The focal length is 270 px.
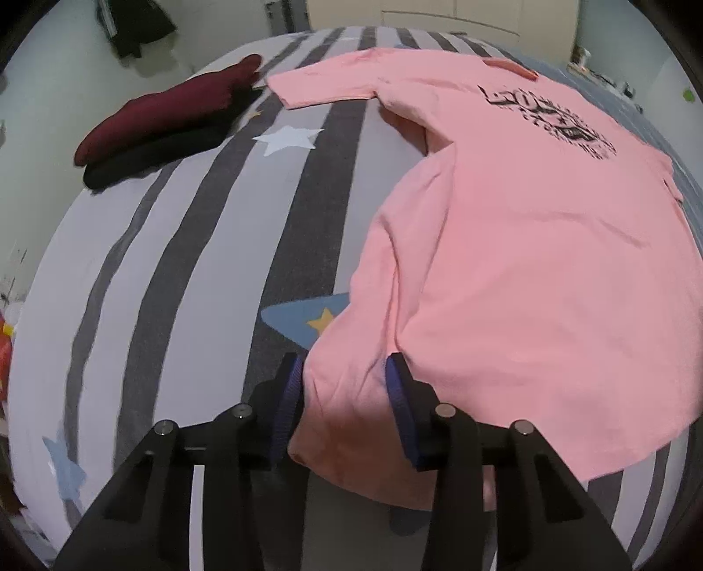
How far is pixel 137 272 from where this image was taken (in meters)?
0.17

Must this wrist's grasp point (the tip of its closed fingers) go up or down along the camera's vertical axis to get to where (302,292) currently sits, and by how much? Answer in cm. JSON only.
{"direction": "up", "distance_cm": 3.1}

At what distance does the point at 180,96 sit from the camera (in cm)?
20.4

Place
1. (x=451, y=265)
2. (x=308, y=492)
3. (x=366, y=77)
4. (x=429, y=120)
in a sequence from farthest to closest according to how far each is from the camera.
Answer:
(x=366, y=77)
(x=429, y=120)
(x=451, y=265)
(x=308, y=492)

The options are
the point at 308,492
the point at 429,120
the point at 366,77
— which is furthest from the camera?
the point at 366,77

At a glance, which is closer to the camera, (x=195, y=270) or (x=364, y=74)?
(x=195, y=270)

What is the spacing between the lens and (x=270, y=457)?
0.200 ft

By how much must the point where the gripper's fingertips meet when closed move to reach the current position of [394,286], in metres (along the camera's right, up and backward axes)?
(0.026, 0.034, -0.004)

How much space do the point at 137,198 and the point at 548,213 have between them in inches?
14.97

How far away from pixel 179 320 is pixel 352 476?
0.13m

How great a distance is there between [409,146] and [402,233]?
10.6 cm

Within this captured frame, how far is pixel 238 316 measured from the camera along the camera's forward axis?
0.14 meters

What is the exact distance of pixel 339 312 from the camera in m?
0.14

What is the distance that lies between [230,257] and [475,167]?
19.1 cm

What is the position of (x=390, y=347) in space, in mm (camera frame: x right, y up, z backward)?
(21, -29, -122)

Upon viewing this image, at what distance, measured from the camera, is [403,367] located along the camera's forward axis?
102 millimetres

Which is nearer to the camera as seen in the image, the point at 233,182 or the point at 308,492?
the point at 308,492

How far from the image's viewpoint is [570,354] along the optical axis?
0.345 feet

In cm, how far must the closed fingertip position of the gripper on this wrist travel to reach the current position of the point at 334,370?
1.4

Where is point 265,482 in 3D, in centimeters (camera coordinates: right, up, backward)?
(-3.6, -8.9, -9.4)

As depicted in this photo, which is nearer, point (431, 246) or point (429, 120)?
point (431, 246)

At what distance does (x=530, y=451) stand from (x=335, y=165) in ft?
0.68

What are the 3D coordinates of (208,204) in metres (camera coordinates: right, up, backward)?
(-0.109, 0.065, -0.189)

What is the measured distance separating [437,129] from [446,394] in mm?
185

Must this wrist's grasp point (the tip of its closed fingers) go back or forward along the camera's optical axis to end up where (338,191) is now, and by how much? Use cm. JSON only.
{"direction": "forward", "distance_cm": 4.9}

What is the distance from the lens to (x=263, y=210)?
0.18 metres

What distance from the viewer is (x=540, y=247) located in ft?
0.46
